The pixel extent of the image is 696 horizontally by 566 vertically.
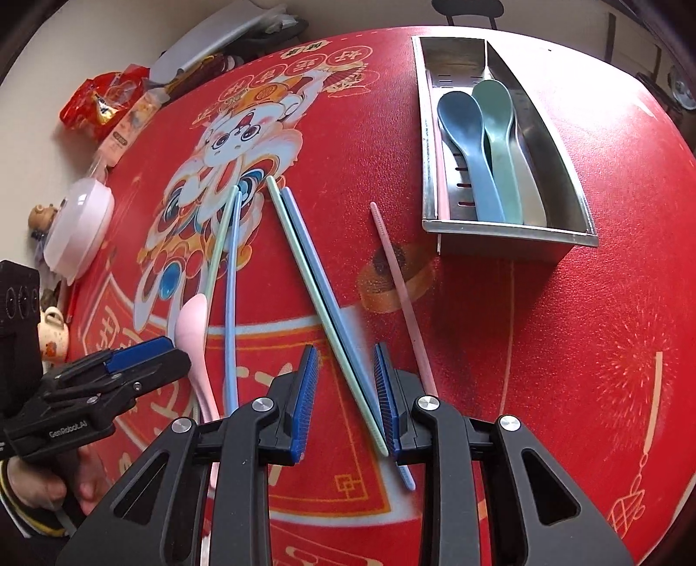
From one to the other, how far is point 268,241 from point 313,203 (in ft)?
0.15

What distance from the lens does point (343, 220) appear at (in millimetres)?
183

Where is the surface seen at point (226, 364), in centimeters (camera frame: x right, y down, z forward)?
(-8.1, 5.1, 17.0)

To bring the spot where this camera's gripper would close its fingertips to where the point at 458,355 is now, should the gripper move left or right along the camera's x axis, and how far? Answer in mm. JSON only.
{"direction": "right", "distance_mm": 61}

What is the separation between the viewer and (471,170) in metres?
0.14

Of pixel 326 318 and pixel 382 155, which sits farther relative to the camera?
pixel 382 155

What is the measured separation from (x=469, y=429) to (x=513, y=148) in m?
0.17

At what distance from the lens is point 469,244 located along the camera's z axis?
0.13m

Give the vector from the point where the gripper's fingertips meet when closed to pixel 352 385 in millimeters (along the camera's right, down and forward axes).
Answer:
(4, 15, 11)

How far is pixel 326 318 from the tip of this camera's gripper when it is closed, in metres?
0.04

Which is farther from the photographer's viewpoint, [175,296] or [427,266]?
[175,296]

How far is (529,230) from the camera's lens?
102mm

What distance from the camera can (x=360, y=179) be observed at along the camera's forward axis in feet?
0.63

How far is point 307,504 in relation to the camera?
0.13 m

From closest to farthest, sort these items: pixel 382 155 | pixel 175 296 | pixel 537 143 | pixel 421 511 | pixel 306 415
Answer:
pixel 306 415
pixel 421 511
pixel 537 143
pixel 382 155
pixel 175 296

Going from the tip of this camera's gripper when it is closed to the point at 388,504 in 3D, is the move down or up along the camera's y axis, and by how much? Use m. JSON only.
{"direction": "down", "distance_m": 0.084}

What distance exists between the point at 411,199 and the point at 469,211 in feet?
0.13

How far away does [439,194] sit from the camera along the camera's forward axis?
0.15 meters

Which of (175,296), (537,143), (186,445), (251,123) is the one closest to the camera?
(186,445)

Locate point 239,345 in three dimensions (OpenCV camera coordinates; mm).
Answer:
(-72, 38, 175)

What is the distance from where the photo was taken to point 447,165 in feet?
0.56

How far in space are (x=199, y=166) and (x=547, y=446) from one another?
0.43m

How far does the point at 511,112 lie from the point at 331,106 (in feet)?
0.60

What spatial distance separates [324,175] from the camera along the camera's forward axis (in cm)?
20.4

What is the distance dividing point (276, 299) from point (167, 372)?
8.8 cm

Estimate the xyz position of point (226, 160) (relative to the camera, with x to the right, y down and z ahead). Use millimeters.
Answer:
(-133, -148, 262)

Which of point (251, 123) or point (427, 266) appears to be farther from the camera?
point (251, 123)
